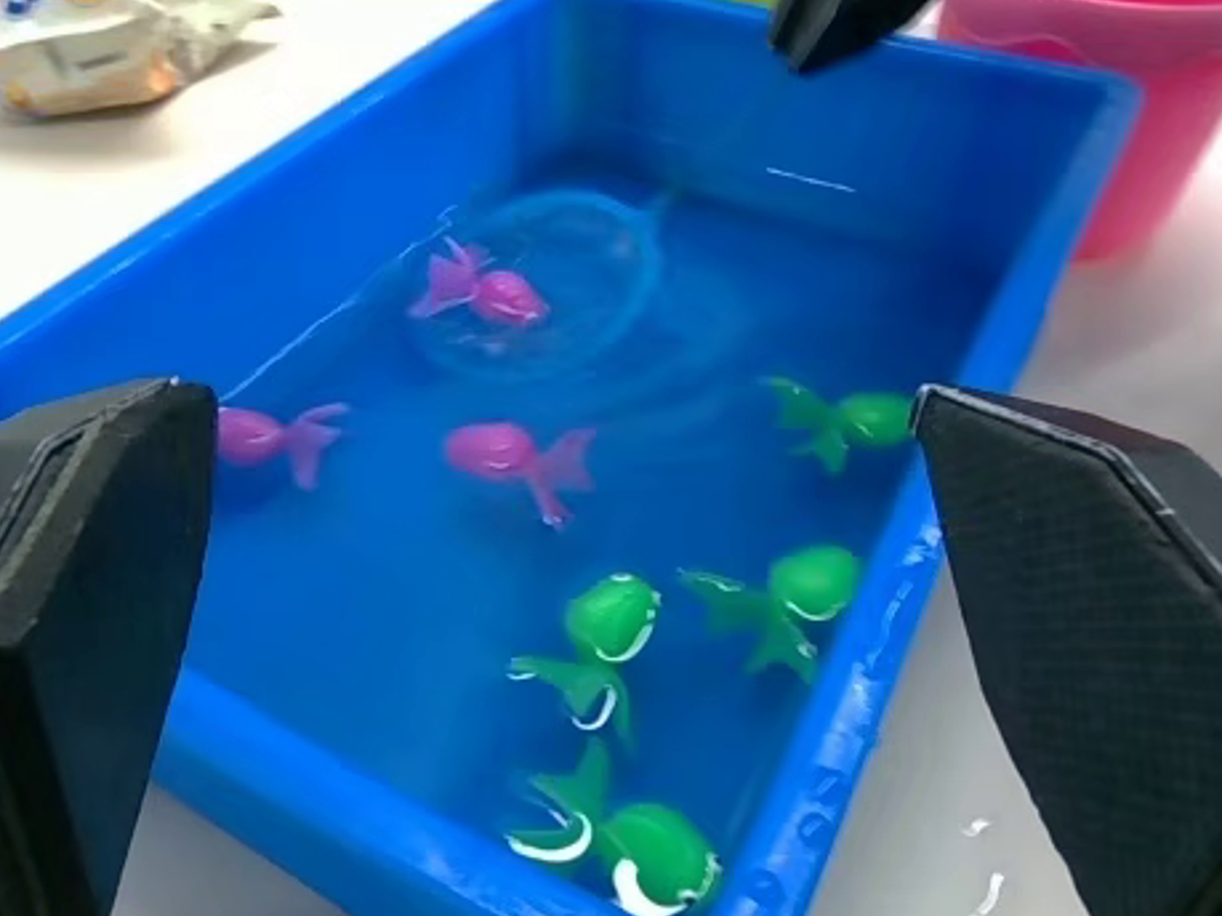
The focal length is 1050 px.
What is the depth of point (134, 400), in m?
0.079
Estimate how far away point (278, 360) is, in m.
0.309
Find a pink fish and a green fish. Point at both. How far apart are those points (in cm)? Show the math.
Pink fish: at (496, 451), depth ≈ 27.7 cm
Green fish: at (661, 864), depth ≈ 19.1 cm
Gap in the image plane ≈ 8.3 cm
Depth gap = 27.7 - 19.1 = 8.6 cm
Total distance = √(gap in the image plane² + depth gap²) = √(8.3² + 8.6²) = 12.0 cm
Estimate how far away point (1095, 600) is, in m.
0.072
